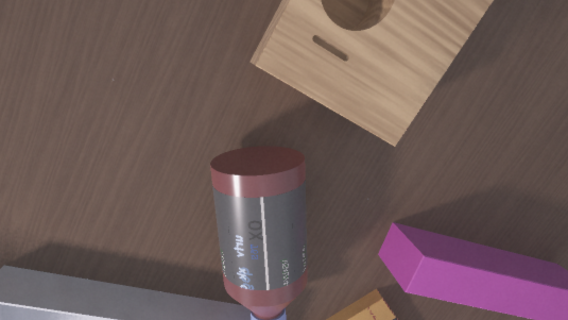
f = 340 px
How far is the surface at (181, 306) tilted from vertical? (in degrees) 0
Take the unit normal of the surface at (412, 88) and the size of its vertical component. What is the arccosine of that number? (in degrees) 0
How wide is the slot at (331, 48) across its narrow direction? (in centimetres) 0.4
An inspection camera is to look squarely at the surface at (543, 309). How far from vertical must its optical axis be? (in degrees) 0
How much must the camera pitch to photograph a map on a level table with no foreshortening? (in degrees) 20
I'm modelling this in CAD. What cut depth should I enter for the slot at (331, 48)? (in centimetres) 0.6
